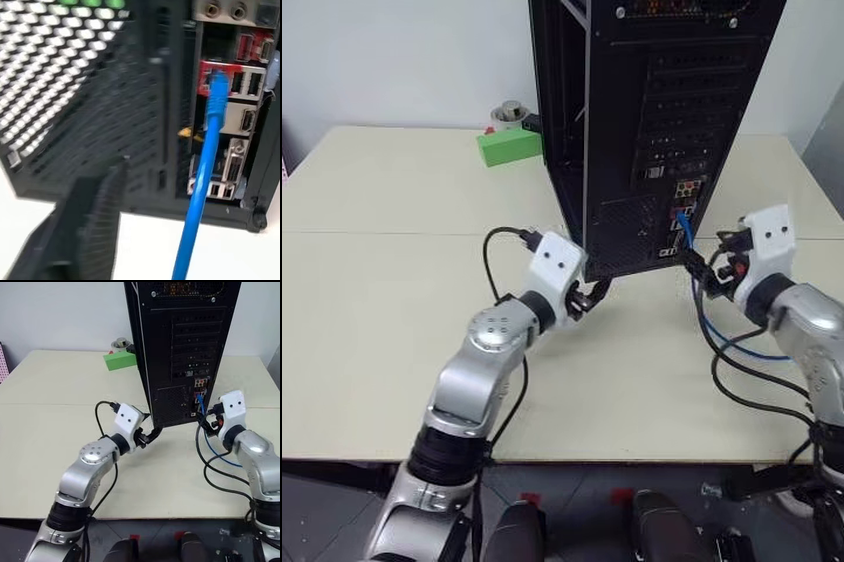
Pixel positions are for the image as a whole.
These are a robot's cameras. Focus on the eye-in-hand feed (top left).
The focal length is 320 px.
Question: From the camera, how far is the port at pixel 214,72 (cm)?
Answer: 15.7 cm or so.

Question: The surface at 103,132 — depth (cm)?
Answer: Estimated at 19.8 cm.

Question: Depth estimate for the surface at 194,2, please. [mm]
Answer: Roughly 137 mm.

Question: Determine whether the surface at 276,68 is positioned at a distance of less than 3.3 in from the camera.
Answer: No.

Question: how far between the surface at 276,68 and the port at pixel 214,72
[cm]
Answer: ~3.0 cm

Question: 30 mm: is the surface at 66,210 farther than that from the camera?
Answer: Yes.

